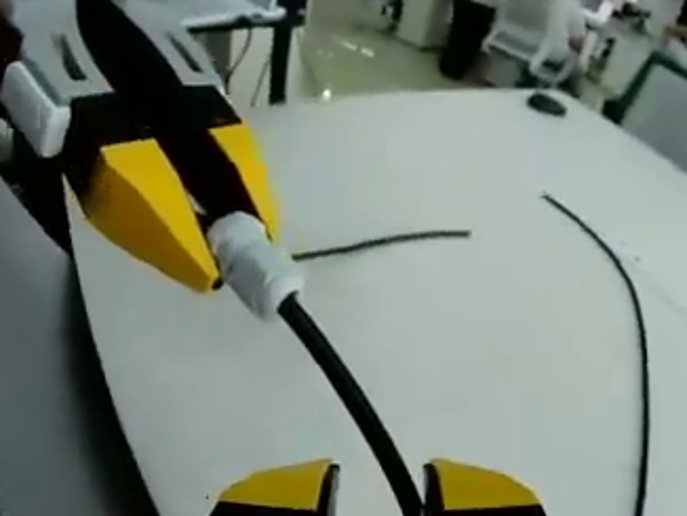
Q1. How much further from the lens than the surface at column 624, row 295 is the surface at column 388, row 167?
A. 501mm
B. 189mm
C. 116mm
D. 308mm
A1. C

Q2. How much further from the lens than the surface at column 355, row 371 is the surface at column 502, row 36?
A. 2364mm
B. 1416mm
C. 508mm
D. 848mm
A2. A

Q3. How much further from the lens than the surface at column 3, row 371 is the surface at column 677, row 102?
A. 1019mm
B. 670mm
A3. B

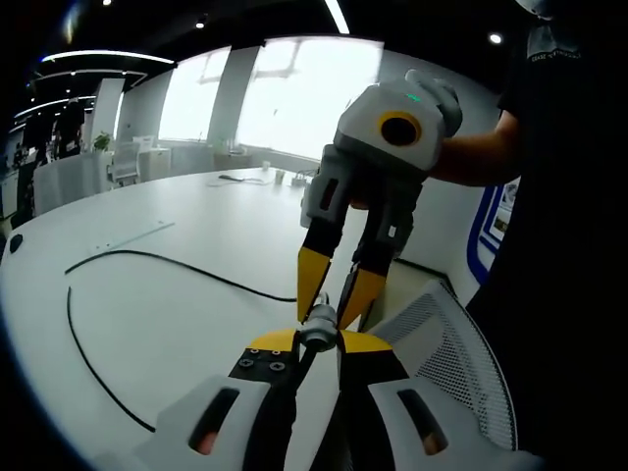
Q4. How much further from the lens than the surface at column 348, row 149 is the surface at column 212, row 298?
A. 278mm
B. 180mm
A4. B

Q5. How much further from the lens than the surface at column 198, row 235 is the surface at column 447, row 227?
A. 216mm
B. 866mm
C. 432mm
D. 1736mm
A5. D

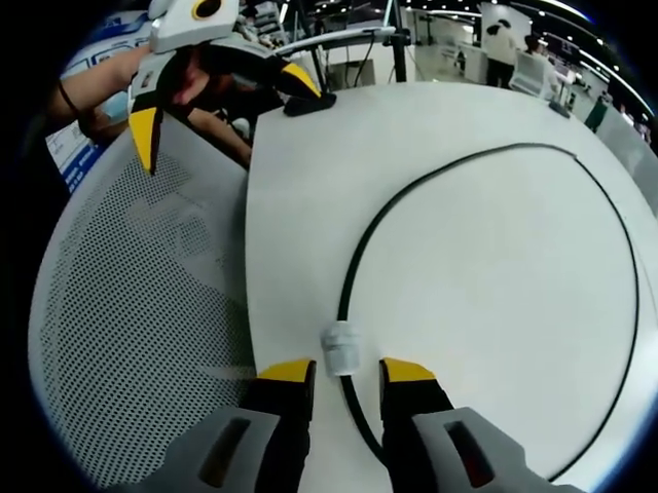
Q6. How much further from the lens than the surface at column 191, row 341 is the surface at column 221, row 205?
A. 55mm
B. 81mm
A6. B

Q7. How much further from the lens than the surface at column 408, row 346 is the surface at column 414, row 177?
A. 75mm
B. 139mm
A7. A

